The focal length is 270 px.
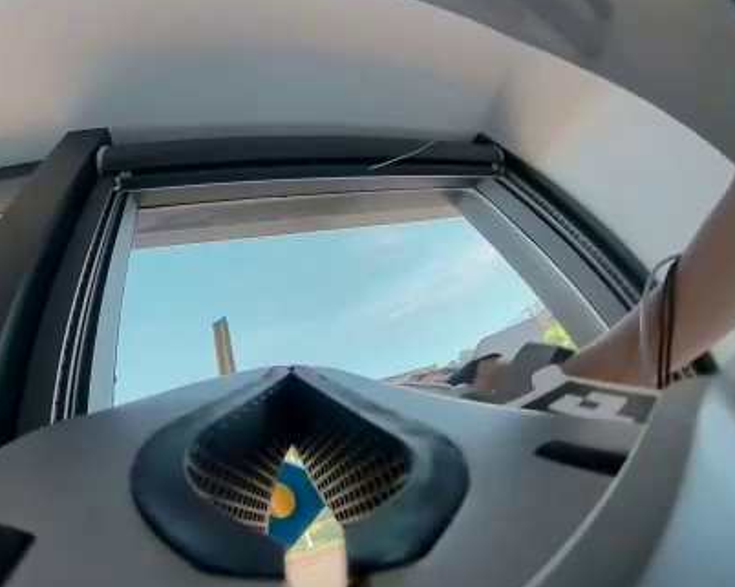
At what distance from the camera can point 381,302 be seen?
56.8 cm

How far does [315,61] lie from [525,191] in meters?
0.531

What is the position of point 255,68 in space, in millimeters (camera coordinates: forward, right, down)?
(284, -142, -316)

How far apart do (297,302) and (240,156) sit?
280mm

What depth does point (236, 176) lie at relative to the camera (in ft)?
1.042

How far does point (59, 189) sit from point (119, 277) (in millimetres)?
115

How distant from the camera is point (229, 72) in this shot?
27.0 centimetres

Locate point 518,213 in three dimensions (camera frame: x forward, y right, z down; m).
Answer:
(0.620, 0.357, -0.172)

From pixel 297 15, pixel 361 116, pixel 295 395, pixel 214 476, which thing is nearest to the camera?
pixel 214 476

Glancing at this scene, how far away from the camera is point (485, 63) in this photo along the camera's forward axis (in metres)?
0.441

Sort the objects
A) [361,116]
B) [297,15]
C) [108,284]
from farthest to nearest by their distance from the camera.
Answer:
[361,116], [297,15], [108,284]

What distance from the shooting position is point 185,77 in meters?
0.245

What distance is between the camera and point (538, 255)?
2.015 ft

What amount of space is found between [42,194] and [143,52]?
0.231 meters

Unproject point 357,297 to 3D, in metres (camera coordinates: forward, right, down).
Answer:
(0.552, -0.019, 0.007)

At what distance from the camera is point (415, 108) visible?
46.2 centimetres

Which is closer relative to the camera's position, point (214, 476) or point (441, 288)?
point (214, 476)

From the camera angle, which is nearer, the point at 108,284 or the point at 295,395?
the point at 295,395

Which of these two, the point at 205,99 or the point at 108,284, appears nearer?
the point at 108,284

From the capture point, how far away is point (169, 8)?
0.164m

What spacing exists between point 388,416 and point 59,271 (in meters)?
0.265

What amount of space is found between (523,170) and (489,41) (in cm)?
29.9

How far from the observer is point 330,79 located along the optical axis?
1.147 feet
